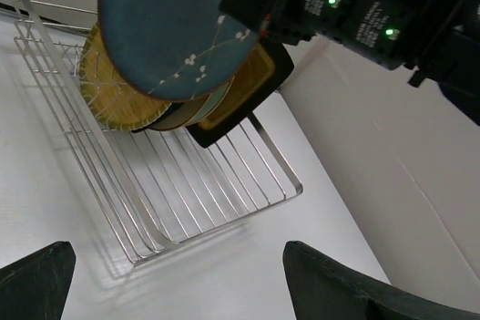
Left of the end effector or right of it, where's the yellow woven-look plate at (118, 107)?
Left.
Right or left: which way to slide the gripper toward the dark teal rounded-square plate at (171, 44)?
Left.
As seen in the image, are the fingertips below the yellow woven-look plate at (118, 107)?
Yes.
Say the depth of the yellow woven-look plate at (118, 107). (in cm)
49.8 cm.
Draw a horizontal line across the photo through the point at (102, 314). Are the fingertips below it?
No.
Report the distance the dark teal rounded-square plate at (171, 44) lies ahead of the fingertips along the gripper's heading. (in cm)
33.4 cm.
